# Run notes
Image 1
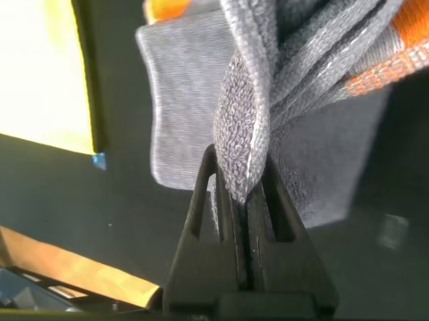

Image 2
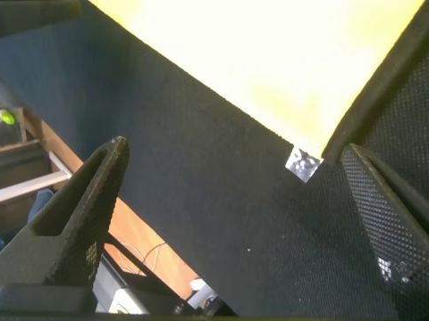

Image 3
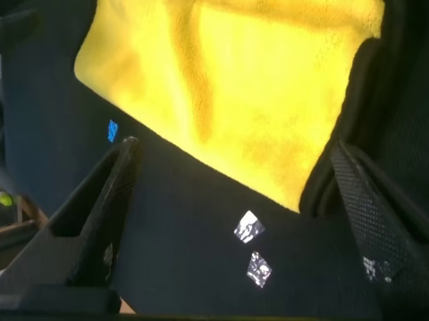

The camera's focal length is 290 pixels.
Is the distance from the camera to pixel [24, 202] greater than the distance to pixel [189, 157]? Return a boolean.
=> True
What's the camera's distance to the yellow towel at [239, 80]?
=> 22.4 cm
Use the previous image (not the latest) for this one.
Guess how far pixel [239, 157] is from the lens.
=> 21.7 cm
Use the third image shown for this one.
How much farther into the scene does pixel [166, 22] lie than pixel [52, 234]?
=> 16.3 cm
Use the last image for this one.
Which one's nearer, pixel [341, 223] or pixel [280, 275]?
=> Pixel [341, 223]
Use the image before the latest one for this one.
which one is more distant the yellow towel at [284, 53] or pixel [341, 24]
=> The yellow towel at [284, 53]
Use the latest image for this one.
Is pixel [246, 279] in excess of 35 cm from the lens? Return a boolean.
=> False
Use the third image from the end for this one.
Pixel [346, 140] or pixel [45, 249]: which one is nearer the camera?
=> Pixel [346, 140]
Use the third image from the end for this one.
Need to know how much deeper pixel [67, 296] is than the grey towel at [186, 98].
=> 24.1 cm
